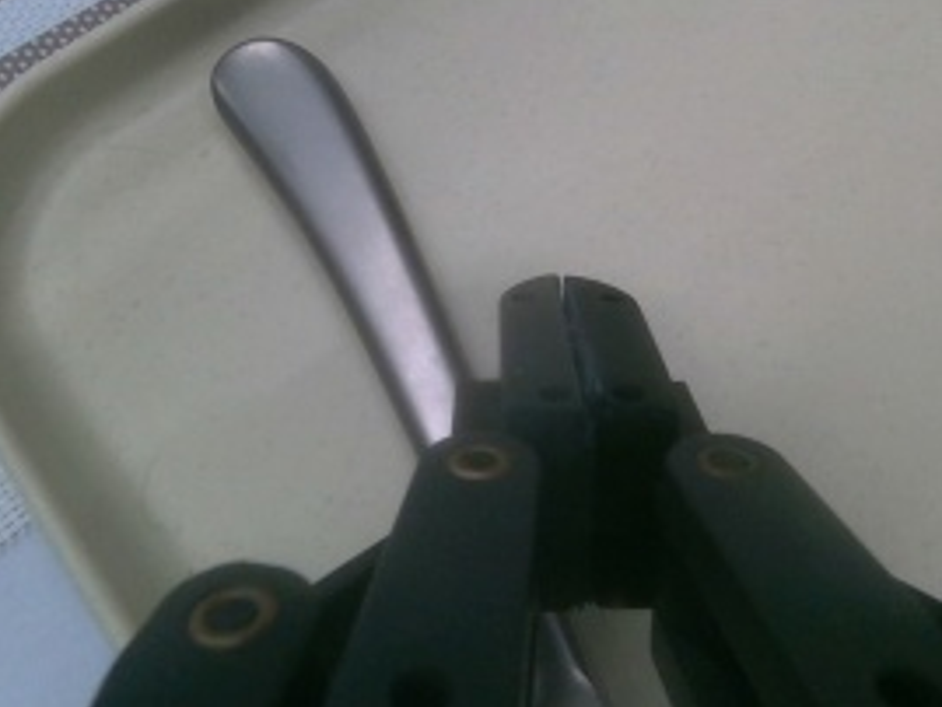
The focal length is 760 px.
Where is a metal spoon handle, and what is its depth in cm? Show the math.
Position in the image: (330, 204)
Endpoints: (319, 255), (397, 209)
Span in the image = √((397 − 319)² + (255 − 209)²) = 91 px
Physical span ≈ 1.4 cm
Depth = focal length × physical span / span in the image = 760 × 1.4 / 91 = 11.7 cm
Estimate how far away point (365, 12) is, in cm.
13.2
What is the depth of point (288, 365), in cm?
11.5
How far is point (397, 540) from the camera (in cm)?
6.1
